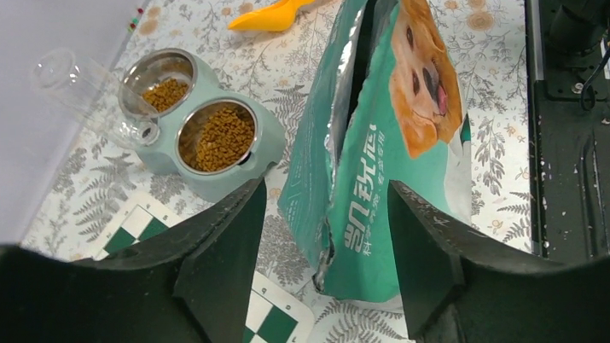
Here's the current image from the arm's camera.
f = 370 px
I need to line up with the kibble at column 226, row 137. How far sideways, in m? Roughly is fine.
Close to 0.15 metres to the left.
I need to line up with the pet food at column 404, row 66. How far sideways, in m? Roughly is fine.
Close to 0.05 metres to the right.
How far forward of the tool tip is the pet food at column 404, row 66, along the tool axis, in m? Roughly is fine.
Roughly 0.09 metres.
